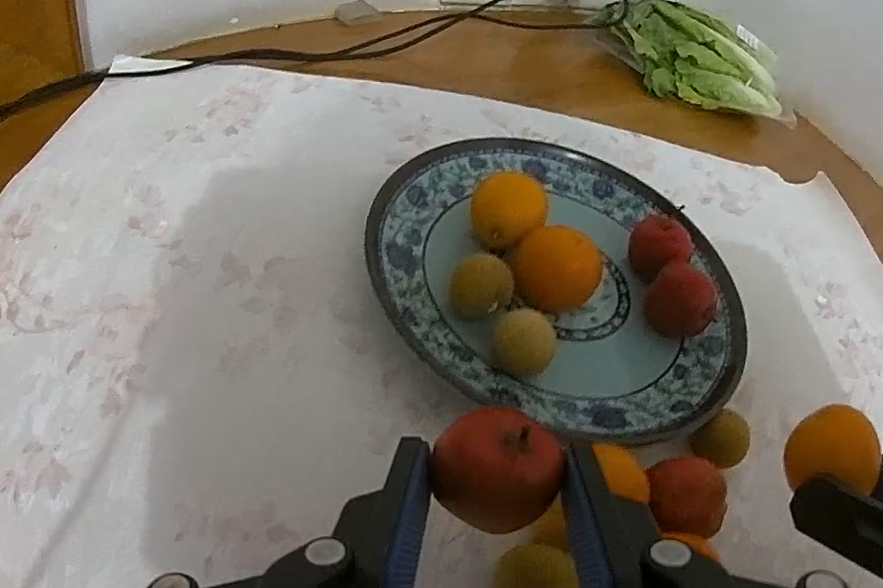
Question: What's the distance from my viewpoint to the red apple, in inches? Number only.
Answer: 4.1

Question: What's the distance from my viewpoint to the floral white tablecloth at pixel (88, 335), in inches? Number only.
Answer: 6.2

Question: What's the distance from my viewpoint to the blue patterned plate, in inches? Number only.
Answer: 7.6

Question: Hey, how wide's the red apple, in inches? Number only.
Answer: 1.1

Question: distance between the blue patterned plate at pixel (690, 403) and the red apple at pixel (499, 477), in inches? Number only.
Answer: 4.6

